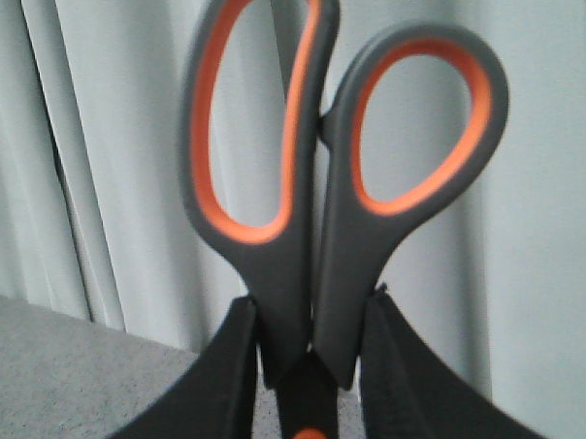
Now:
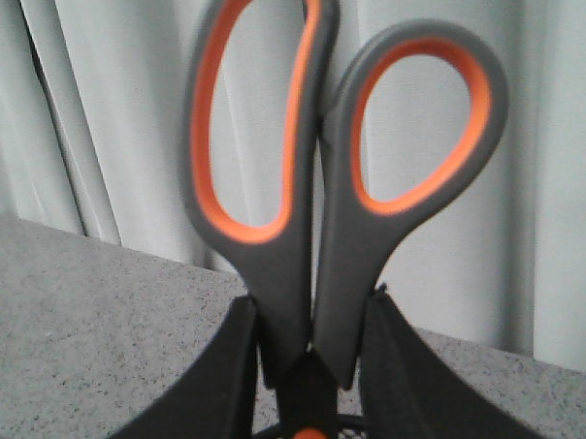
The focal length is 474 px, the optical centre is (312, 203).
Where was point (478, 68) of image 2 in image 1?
moved
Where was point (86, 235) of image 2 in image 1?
[93, 321]
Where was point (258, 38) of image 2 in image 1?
[253, 164]
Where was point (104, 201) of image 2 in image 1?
[111, 290]
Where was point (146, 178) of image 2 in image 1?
[152, 272]
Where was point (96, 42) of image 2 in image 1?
[114, 157]
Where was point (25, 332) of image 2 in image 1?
[40, 421]
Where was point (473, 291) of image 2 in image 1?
hidden
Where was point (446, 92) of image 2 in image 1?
hidden
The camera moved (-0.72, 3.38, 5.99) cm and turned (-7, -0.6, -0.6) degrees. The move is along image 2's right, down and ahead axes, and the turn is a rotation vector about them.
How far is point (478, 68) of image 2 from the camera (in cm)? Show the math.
Match in image 1: it moved, so can't triangulate
Depth ≈ 11.7 cm
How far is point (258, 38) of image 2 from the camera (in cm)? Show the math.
Match in image 1: (253, 164)
Lens distortion: small
Without the rotation = (253, 164) rotated by (7, 0.6, 0.6) degrees = (258, 104)
Disparity in y = 104 - 38 = 66 px
Pixels from centre = 104 - 203 = -99 px
Depth = (focal length · move down - pixels from centre · move ahead) / disparity = (474 · 3.38 - (-99) · 5.99) / 66 = (1602.12 - (-593.01)) / 66 = 2195.13 / 66 = 33.3 cm
